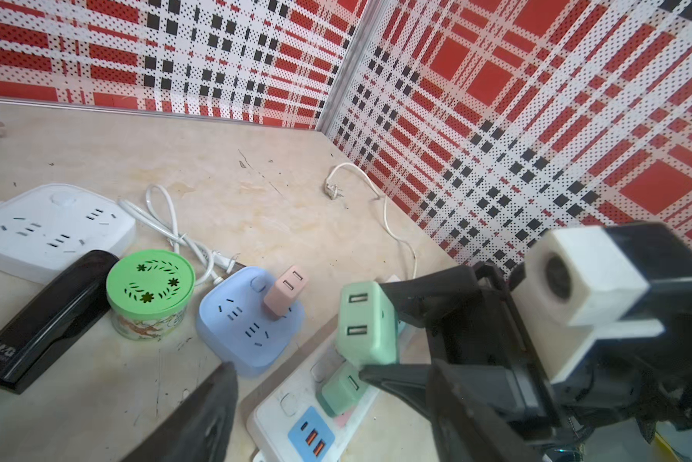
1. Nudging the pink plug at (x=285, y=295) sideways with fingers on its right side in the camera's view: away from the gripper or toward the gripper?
away from the gripper
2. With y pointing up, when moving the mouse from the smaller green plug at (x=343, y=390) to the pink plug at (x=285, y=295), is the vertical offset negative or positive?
positive
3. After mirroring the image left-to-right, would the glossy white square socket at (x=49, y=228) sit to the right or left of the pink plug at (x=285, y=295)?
right
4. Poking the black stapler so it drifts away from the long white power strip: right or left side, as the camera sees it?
right
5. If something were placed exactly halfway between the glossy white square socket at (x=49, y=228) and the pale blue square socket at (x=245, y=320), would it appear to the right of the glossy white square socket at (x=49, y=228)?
yes
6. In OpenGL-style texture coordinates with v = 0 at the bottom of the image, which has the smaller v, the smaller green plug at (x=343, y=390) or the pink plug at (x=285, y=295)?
the smaller green plug
